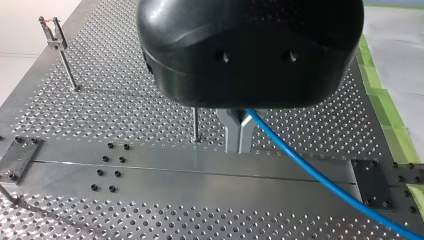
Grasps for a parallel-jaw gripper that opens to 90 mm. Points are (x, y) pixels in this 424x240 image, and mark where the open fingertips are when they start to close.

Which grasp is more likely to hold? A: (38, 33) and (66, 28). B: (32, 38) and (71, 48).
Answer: A

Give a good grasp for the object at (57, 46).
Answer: [[37, 30], [68, 31]]

